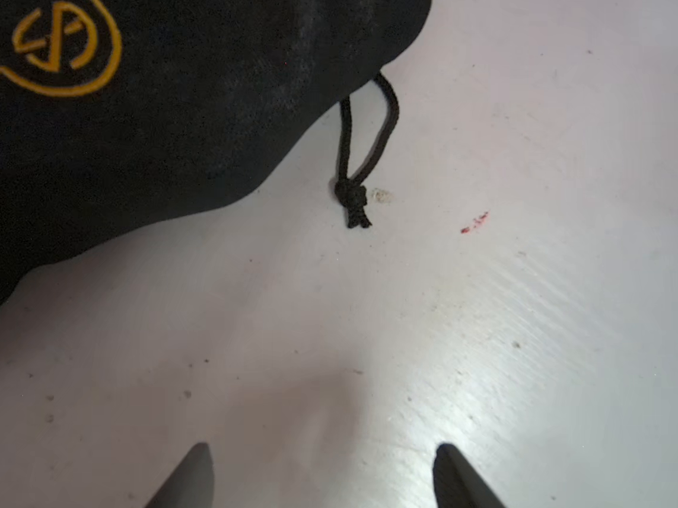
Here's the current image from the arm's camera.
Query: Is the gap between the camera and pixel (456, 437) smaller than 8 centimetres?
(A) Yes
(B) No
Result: B
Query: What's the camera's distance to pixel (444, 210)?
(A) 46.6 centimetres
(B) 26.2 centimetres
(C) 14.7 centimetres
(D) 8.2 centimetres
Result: C
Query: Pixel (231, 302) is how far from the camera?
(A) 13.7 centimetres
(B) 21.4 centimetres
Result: A
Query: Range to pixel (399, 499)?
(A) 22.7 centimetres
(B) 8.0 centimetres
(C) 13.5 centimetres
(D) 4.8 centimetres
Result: C
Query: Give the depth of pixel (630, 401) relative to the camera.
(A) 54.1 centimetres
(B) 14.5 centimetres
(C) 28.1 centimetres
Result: B
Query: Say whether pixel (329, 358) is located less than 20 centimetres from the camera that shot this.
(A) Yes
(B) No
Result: A
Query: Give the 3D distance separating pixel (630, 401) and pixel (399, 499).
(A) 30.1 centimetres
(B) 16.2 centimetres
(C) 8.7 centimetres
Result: C
